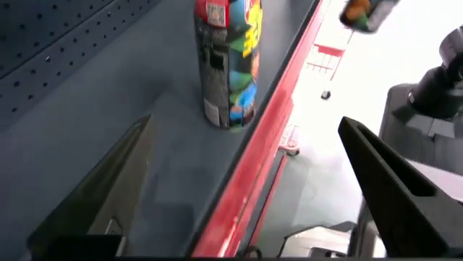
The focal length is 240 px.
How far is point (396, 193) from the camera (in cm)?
8.3
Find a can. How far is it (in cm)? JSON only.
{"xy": [227, 18], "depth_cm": 19.5}
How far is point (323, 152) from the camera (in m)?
1.346
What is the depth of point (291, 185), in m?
1.233
